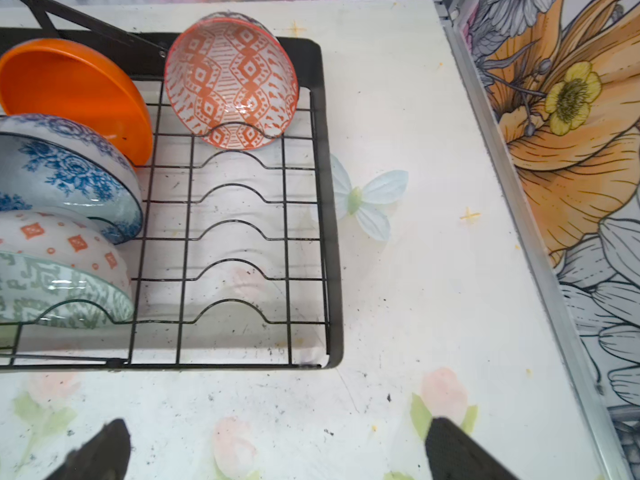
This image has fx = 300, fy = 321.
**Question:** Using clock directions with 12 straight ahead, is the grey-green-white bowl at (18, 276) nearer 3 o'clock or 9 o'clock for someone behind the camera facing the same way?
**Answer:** 9 o'clock

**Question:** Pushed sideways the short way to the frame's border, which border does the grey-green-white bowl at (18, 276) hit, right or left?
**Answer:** left

